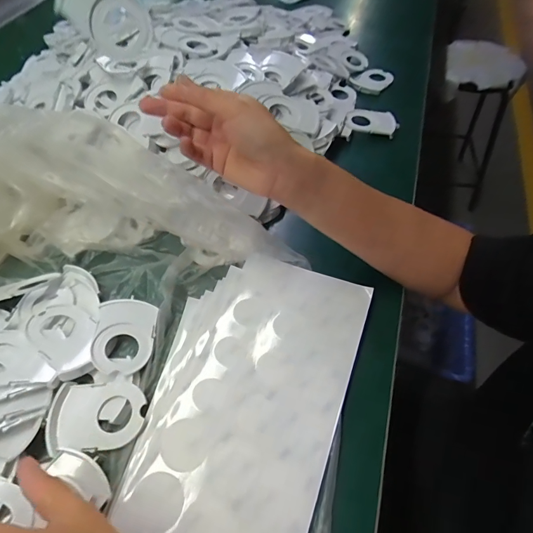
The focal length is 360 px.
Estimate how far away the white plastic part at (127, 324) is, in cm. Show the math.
Endpoints: (124, 299), (124, 374)
Physical size ≈ 7.3 cm
Size in the image = 374 - 299 = 75 px
Distance from the camera = focal length · physical size / size in the image = 360 · 7.3 / 75 = 35.0 cm
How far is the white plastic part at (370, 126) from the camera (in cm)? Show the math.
Endpoints: (343, 126), (399, 126)
Physical size ≈ 8.5 cm
Size in the image = 399 - 343 = 56 px
Distance from the camera = focal length · physical size / size in the image = 360 · 8.5 / 56 = 54.6 cm
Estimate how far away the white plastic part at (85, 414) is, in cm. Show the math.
Endpoints: (46, 419), (144, 419)
Physical size ≈ 8.4 cm
Size in the image = 144 - 46 = 98 px
Distance from the camera = focal length · physical size / size in the image = 360 · 8.4 / 98 = 30.9 cm
